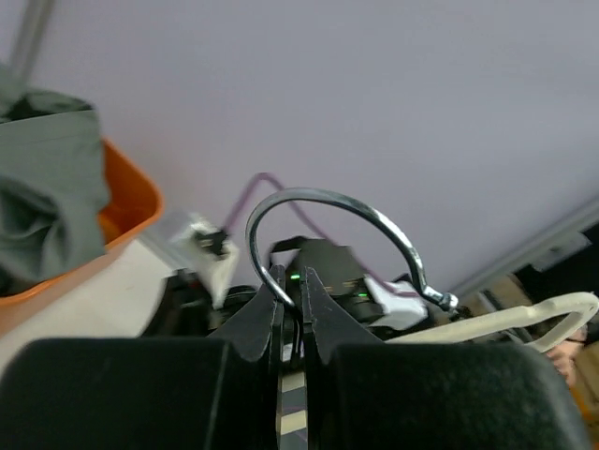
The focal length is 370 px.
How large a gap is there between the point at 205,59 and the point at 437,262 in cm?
62.6

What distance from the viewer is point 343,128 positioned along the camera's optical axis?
27.43 inches

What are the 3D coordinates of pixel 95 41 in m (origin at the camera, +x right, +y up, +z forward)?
(-0.418, 0.380, 0.735)

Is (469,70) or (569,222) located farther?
(569,222)

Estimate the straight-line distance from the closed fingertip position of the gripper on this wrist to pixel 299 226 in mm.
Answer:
667

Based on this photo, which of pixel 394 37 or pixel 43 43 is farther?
pixel 43 43

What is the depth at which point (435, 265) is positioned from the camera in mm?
786

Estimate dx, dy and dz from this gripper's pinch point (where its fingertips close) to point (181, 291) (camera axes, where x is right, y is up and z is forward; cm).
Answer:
(-9.7, -3.2, 15.1)

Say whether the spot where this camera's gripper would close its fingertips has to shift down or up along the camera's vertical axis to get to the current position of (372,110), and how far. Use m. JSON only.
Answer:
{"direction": "up", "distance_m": 0.236}

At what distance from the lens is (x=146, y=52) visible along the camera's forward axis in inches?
28.38

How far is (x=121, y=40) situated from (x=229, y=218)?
1.384 ft

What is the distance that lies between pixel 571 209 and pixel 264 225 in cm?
60.9

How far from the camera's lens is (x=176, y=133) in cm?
78.3

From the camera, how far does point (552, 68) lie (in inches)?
22.76

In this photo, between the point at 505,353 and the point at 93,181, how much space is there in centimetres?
69.5

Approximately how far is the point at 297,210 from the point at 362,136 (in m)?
0.212

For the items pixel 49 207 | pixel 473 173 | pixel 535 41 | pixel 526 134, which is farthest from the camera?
pixel 473 173

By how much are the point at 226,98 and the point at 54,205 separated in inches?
14.95

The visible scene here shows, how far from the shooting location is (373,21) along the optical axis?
0.604 metres

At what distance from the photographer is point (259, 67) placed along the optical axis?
68.2 centimetres

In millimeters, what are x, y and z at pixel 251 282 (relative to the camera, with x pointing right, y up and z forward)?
(-125, -137, 923)

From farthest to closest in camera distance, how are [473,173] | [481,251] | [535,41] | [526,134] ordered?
[481,251] > [473,173] > [526,134] > [535,41]

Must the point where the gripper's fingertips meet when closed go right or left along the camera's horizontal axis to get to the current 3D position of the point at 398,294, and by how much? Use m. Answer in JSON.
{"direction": "right", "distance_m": 0.130}

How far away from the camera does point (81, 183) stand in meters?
0.588

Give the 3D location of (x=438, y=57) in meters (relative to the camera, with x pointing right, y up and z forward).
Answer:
(0.231, 0.286, 0.607)

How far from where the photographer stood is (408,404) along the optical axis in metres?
0.035

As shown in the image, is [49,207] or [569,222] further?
[569,222]
